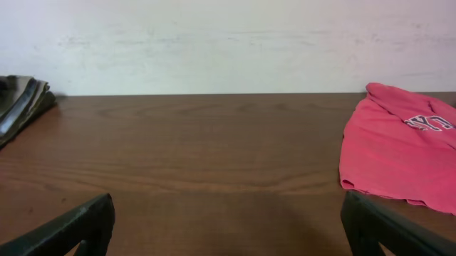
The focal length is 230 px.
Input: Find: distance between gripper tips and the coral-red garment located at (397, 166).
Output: ~35 cm
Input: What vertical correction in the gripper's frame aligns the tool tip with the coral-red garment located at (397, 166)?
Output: down by 12 cm
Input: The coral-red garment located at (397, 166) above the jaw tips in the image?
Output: yes
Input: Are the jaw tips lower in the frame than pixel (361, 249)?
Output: no
